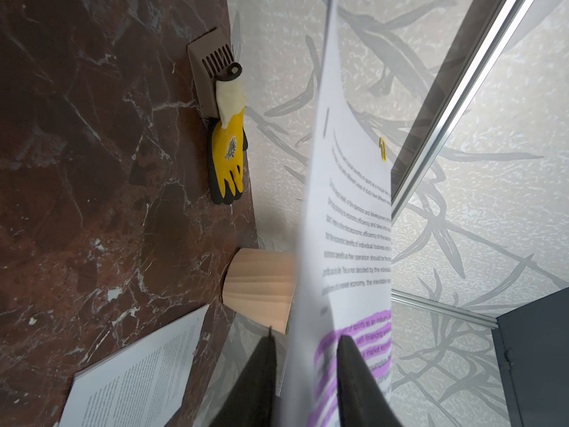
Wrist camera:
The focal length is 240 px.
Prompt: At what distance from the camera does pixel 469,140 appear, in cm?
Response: 43.2cm

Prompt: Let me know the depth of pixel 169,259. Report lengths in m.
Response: 0.384m

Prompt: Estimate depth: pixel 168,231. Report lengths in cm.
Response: 36.5cm

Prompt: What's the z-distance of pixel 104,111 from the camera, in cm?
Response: 23.3cm

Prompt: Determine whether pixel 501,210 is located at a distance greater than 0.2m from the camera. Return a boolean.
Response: true

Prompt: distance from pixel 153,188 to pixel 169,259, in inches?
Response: 4.6in

